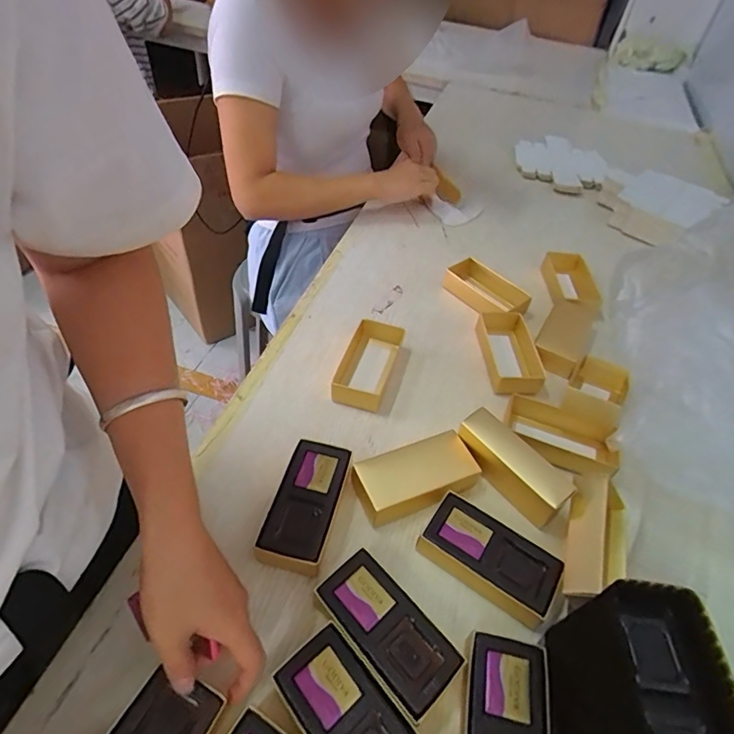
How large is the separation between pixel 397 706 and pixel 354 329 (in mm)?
415

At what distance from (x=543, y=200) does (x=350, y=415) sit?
0.708 meters

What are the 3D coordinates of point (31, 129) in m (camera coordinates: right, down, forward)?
(-0.132, -0.093, 0.185)

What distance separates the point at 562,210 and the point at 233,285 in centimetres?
73.7

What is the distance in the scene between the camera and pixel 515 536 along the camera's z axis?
0.411 metres

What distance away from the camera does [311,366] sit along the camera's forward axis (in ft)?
1.890

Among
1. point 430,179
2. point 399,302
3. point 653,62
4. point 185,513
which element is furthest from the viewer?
point 653,62

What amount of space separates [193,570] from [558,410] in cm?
40.3

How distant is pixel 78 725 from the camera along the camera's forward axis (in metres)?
0.331

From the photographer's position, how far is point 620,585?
28.7 cm

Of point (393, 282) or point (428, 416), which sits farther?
point (393, 282)

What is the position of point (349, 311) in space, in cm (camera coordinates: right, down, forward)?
(-2.4, -7.7, 65.1)

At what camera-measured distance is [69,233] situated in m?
0.239

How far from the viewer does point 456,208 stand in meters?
0.861

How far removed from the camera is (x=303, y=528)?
40.4cm

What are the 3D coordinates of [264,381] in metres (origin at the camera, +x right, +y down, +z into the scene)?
(-0.120, 0.017, 0.552)

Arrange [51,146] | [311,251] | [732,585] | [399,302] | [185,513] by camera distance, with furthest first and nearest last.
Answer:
[311,251], [399,302], [732,585], [185,513], [51,146]

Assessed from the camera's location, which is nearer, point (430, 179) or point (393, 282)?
point (393, 282)

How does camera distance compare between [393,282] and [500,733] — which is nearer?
[500,733]

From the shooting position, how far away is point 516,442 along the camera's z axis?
1.469 ft

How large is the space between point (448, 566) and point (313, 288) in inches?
16.32

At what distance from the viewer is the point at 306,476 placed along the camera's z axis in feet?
1.434

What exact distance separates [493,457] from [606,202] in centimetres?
65.3
